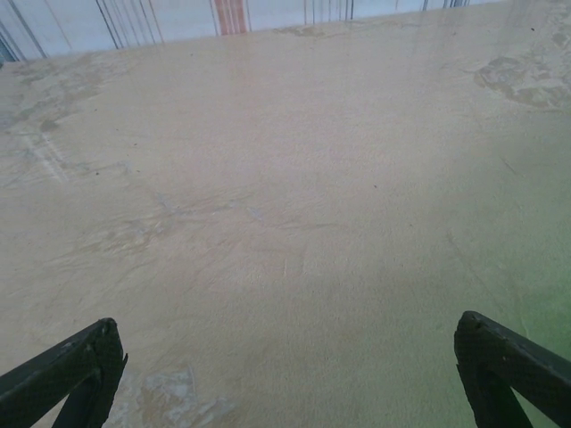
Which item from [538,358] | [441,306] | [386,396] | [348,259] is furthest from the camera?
[348,259]

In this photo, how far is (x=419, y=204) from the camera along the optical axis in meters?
0.21

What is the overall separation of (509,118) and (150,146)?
0.27 meters

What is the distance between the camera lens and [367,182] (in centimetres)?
22.1

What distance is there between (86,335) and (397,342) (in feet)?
0.42

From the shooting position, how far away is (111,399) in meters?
0.09

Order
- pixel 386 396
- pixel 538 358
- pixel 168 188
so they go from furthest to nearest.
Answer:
pixel 168 188
pixel 386 396
pixel 538 358

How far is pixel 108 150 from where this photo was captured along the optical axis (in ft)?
0.87

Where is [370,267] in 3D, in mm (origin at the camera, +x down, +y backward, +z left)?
(29, -183, -47)

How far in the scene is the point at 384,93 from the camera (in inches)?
11.17

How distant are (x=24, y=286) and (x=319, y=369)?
0.17 meters

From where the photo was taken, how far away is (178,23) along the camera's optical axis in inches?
15.70

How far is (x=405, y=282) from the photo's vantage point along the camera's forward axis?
0.575ft

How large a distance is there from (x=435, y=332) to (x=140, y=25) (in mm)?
429

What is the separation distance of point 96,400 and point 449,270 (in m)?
0.16

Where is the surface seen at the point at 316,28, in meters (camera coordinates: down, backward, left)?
(-0.199, -0.374, -0.037)

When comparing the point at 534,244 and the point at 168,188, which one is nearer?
the point at 534,244

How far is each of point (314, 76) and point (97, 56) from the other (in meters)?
0.24

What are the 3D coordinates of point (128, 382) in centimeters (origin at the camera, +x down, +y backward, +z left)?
(7.7, -15.5, 6.9)

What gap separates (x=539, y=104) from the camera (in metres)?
0.26

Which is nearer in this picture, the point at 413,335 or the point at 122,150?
the point at 413,335

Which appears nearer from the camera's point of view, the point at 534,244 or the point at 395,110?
the point at 534,244

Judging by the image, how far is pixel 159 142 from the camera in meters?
0.27
